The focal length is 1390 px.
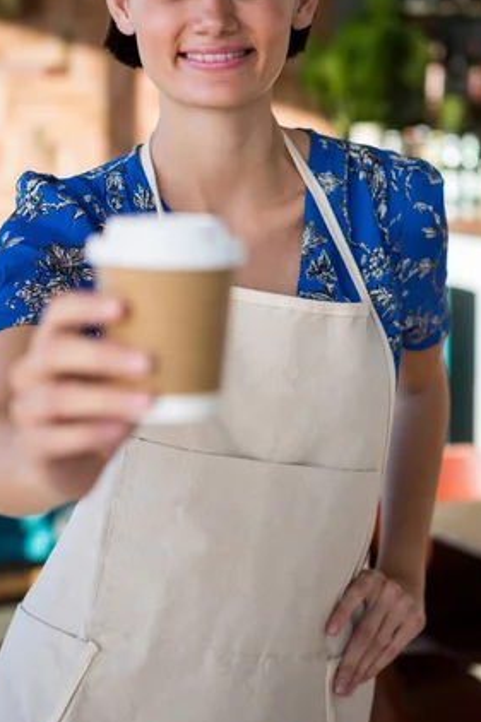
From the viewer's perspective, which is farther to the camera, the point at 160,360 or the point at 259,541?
the point at 259,541

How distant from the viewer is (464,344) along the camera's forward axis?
16.8ft

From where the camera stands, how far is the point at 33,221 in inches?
49.1

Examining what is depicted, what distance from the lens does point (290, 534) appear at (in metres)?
1.38

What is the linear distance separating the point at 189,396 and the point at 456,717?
1.76 meters

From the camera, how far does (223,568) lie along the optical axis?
53.6 inches

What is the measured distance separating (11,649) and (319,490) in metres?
0.35

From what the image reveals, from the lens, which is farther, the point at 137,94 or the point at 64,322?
the point at 137,94

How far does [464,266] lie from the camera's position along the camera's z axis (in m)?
5.49

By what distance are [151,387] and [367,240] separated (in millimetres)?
706

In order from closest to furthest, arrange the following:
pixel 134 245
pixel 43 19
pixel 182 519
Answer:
pixel 134 245 → pixel 182 519 → pixel 43 19

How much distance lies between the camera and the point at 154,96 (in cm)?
734

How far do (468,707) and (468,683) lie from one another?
11cm

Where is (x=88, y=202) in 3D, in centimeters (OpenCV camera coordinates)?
(-15, -15, 133)

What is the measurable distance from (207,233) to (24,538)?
12.0 ft

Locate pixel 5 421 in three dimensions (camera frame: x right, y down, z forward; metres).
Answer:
(-0.17, 0.04, 1.03)

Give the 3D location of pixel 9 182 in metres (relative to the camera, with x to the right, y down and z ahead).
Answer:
(-1.17, -0.90, 7.01)

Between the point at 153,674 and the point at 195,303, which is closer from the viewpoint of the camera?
the point at 195,303

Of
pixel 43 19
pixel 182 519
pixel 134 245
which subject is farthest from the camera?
pixel 43 19

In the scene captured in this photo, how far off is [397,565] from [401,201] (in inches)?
15.5

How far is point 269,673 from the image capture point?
1388 mm

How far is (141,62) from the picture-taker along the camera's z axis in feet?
4.76

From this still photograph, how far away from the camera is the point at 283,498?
138cm
